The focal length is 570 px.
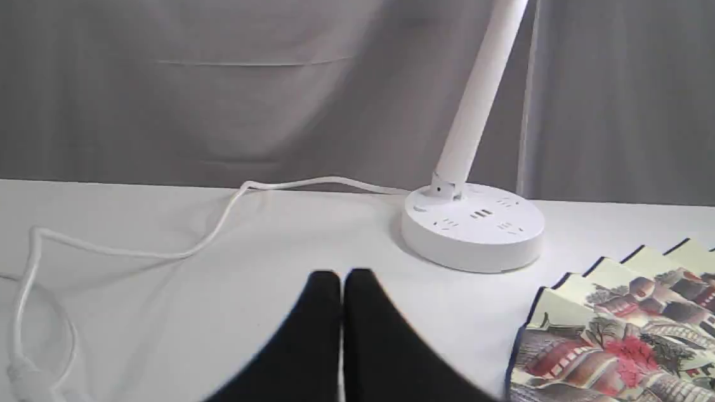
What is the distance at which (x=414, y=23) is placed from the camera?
1.37 meters

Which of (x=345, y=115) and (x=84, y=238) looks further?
(x=345, y=115)

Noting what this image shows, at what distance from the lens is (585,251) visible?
0.60 m

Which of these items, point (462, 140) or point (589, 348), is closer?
point (589, 348)

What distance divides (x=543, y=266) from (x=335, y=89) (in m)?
0.95

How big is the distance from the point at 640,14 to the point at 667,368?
1.14m

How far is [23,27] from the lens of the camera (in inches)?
54.46

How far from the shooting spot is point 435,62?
54.87 inches

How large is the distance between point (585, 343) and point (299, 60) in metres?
1.11

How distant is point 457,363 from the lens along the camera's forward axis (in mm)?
436

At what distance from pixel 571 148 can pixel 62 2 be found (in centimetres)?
131.3

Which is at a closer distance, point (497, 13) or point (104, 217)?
point (497, 13)

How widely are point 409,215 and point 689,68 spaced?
110.6 centimetres

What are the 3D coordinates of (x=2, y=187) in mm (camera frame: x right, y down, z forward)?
(-426, -16, 675)

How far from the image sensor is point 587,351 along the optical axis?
0.44m

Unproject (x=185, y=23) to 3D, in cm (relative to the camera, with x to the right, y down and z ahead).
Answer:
(-42.4, -43.7, 138.1)

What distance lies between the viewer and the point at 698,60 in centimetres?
135.2

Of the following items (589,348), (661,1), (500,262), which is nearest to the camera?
(589,348)

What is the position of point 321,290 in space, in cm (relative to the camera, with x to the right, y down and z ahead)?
(-0.7, 1.7, 10.7)

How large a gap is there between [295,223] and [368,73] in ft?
2.82

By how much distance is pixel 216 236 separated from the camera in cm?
59.0

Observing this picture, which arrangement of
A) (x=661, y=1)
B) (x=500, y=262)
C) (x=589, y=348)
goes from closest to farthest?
(x=589, y=348)
(x=500, y=262)
(x=661, y=1)

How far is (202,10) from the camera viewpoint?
1.37m
